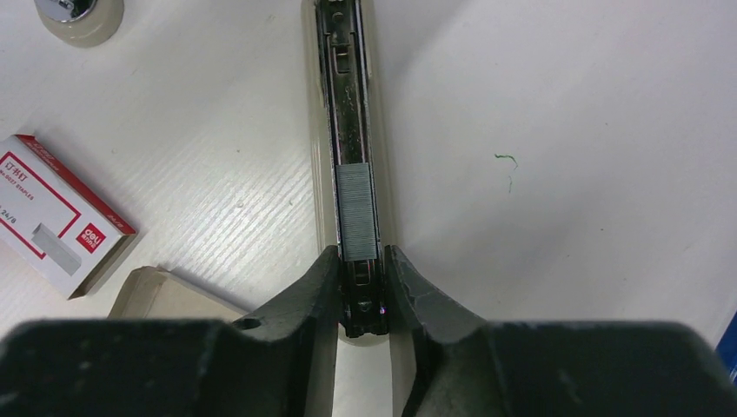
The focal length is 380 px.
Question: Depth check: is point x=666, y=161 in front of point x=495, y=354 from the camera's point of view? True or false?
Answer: False

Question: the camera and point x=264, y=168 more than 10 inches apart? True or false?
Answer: False

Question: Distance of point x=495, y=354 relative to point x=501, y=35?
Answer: It's about 6.6 inches.

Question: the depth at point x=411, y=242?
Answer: About 6.5 inches from the camera.

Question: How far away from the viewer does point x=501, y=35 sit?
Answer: 6.5 inches or so.

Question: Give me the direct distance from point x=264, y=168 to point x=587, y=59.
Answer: roughly 5.9 inches

